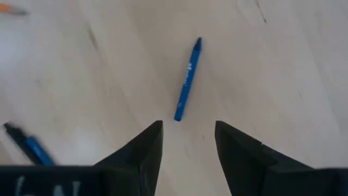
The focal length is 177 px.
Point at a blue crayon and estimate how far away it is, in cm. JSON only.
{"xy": [188, 80], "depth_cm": 18.4}
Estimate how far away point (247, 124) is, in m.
0.19
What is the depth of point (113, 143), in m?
0.21
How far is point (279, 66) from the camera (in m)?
0.17
